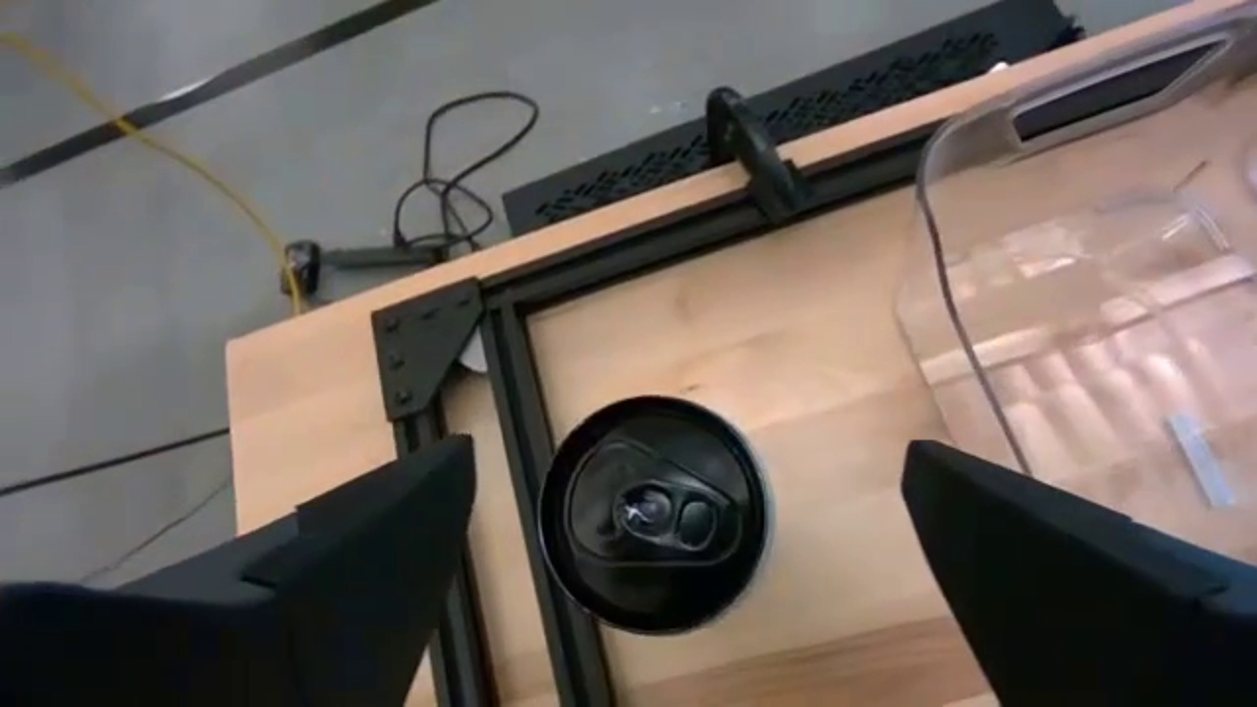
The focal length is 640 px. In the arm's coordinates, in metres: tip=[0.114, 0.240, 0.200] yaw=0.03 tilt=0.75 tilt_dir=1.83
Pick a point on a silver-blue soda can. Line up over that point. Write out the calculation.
Silver-blue soda can: at (653, 515)
Spot straight below the gripper: (717, 508)
Error right in the picture ≈ -0.015 m
Error up in the picture ≈ -0.002 m
Picture right, in the arm's axes = (cos(yaw), sin(yaw)) = (cos(0.03), sin(0.03)) = (1.000, 0.030)
Picture up, in the arm's axes = (-sin(yaw), cos(yaw)) = (-0.030, 1.000)
Move = error right * picture right + error up * picture up = -0.015 * (1.000, 0.030) + (-0.002) * (-0.030, 1.000) = (-0.015, -0.002) m
New position = tip + move = (0.114, 0.240) + (-0.015, -0.002) = (0.099, 0.238) m
Distance to move = sqrt((-0.015)^2 + (-0.002)^2) = 0.015 m
Lined up before the move (within 0.02 m)? 0.015 < 0.02, so yes
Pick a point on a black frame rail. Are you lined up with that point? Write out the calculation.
Black frame rail: at (501, 395)
Spot straight below the gripper: (717, 508)
Error right in the picture ≈ -0.114 m
Error up in the picture ≈ 0.077 m
Picture right, in the arm's axes = (cos(yaw), sin(yaw)) = (cos(0.03), sin(0.03)) = (1.000, 0.030)
Picture up, in the arm's axes = (-sin(yaw), cos(yaw)) = (-0.030, 1.000)
Move = error right * picture right + error up * picture up = -0.114 * (1.000, 0.030) + 0.077 * (-0.030, 1.000) = (-0.116, 0.074) m
New position = tip + move = (0.114, 0.240) + (-0.116, 0.074) = (-0.002, 0.314) m
Distance to move = sqrt((-0.116)^2 + 0.074^2) = 0.138 m
Lined up (within 0.02 m)? 0.138 >= 0.02, so no
